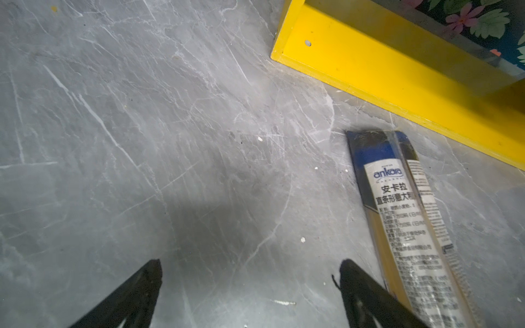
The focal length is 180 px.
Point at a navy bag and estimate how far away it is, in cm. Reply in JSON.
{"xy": [403, 216], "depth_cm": 17.4}
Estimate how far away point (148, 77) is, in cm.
18.8
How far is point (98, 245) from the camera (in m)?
0.14
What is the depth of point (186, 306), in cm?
14.0
